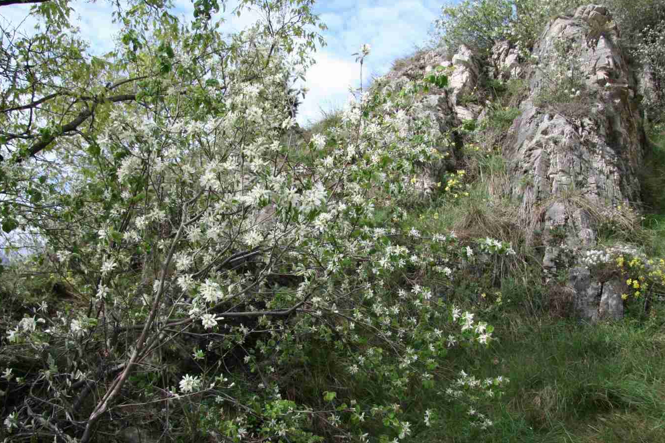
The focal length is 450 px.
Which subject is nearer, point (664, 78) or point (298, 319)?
point (298, 319)

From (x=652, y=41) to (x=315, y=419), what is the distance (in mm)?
9738

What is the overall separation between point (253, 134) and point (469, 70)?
623 cm

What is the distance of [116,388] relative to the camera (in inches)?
93.1

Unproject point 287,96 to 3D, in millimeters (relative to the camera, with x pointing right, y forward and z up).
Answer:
(-314, 3191, 872)

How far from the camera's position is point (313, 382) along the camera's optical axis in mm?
3635

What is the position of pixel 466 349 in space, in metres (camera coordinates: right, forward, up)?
(1.25, 4.19, -1.20)

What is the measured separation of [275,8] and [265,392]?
10.00 feet

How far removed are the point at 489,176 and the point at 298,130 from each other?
9.07 ft

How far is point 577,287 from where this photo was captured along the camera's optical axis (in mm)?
4535

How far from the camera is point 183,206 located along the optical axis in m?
2.54

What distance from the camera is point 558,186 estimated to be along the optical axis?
5299mm

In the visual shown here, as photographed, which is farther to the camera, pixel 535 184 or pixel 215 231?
pixel 535 184

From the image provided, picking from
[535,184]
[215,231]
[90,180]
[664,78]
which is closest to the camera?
[215,231]

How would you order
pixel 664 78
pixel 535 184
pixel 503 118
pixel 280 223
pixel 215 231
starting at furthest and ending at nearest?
pixel 664 78
pixel 503 118
pixel 535 184
pixel 280 223
pixel 215 231

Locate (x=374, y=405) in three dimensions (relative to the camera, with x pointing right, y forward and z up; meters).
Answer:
(0.27, 2.87, -1.18)

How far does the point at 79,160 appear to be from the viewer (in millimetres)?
3676

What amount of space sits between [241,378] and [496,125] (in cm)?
551

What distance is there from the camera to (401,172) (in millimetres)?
3222

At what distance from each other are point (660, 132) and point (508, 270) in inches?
202

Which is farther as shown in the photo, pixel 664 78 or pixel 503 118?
pixel 664 78

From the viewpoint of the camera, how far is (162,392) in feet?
9.20

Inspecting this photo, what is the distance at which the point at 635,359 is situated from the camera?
3.66 m
